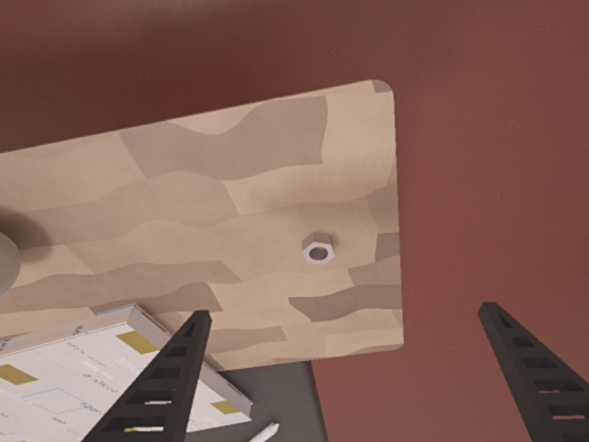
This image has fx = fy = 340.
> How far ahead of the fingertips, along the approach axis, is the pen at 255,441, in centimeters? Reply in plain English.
The approach-axis offset between the TCP and the pen at 255,441 is 5.3 centimeters.
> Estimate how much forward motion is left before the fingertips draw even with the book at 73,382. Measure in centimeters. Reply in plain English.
The fingertips would draw even with the book at 73,382 after a forward move of 4.5 centimeters.
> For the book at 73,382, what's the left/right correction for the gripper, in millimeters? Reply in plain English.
In the left-right direction, the book at 73,382 is displaced from the claw by 192 millimeters left.
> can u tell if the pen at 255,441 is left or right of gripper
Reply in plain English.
Measured against the claw, the pen at 255,441 lies left.
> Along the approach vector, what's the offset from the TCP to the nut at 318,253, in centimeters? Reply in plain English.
Counting only the direction the gripper points, the nut at 318,253 is ahead of the jaw tips by 5.9 centimeters.
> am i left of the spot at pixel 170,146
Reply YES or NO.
NO
